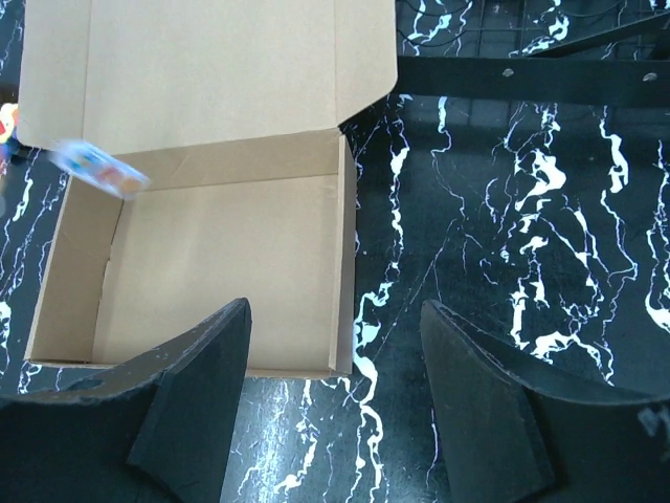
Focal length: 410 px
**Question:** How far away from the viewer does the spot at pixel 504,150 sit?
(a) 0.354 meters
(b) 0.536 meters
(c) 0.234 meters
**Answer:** (a)

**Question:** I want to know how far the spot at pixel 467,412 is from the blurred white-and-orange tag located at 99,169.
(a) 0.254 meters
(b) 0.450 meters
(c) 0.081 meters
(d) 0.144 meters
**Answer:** (a)

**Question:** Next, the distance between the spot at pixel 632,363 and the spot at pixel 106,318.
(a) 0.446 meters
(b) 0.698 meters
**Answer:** (a)

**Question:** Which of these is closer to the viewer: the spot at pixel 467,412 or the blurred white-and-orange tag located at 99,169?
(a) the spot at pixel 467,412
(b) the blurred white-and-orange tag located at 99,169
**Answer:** (a)

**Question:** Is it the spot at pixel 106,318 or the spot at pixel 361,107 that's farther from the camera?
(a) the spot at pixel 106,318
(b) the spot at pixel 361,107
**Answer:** (a)

